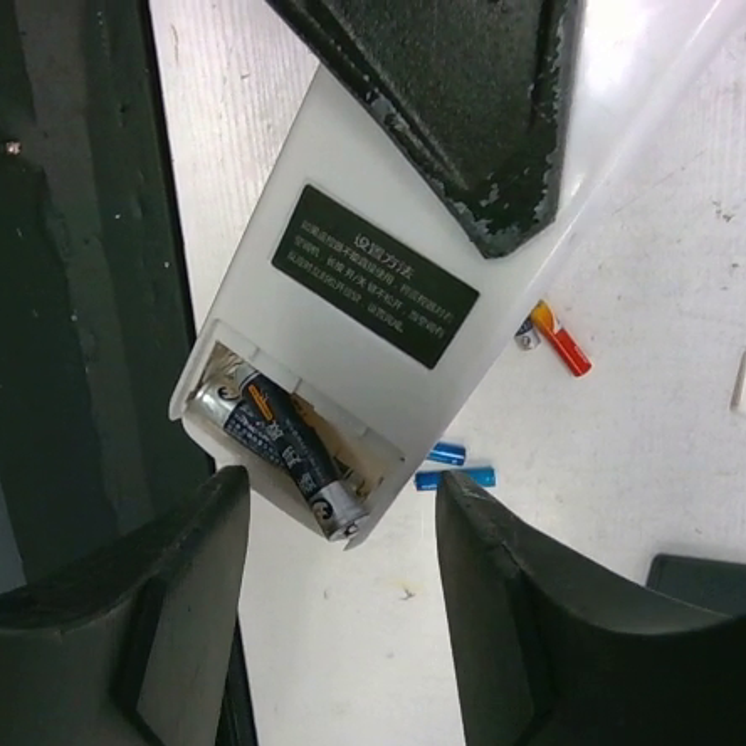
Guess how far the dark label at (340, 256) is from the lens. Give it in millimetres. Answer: 118 mm
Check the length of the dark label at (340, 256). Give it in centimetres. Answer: 3.6 cm
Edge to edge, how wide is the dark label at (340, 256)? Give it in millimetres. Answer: 16 mm
